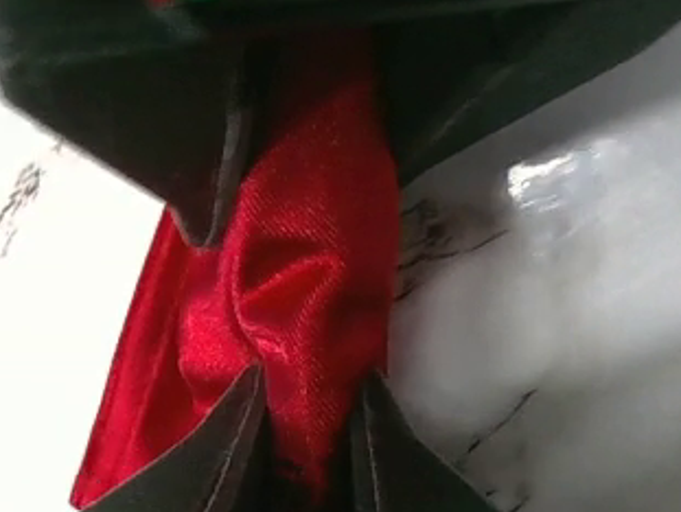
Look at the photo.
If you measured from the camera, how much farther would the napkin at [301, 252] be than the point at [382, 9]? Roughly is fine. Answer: 5 cm
